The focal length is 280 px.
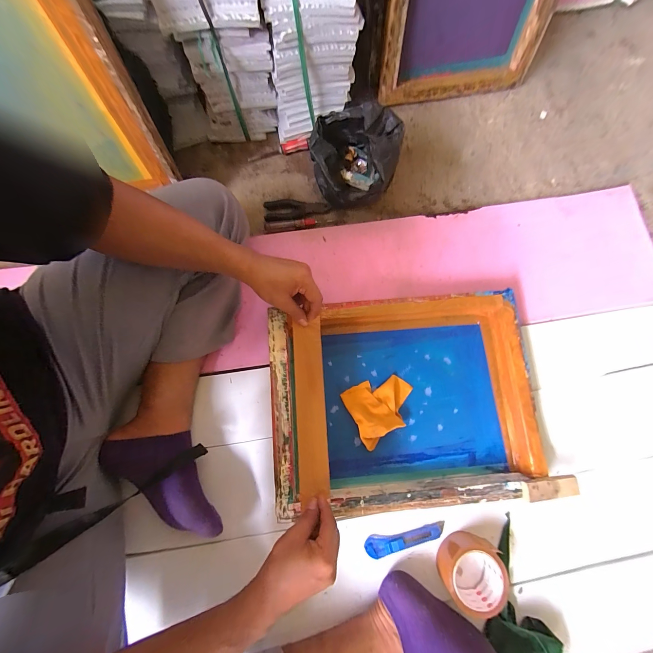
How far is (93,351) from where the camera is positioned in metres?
0.41

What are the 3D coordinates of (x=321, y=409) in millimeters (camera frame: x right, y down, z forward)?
(-8, 151, 500)

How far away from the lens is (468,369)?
21.34 inches

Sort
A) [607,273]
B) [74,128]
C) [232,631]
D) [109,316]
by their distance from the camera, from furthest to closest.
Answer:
[607,273], [74,128], [109,316], [232,631]

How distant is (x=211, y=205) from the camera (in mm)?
467

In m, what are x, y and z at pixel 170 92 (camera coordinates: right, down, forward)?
(-0.328, -0.491, 0.582)

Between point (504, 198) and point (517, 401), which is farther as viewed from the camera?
point (504, 198)

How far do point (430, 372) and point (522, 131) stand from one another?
614 mm

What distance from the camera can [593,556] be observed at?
475mm

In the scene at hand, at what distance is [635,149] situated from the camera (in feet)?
2.05

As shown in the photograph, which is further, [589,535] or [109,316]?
[589,535]

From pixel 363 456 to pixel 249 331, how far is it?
323mm

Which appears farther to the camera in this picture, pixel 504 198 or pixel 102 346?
pixel 504 198

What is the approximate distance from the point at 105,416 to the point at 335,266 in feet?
1.54

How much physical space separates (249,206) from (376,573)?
0.74m

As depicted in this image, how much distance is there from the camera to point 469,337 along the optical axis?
21.57 inches

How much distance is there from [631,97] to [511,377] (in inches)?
29.50

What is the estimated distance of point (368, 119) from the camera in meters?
0.52

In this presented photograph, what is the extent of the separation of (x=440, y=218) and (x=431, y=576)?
2.242 ft

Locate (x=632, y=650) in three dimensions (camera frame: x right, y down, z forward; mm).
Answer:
(492, 521, 445)

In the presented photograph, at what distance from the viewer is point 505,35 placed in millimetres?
694

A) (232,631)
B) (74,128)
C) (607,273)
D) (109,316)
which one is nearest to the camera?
(232,631)

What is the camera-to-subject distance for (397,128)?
49.0 centimetres
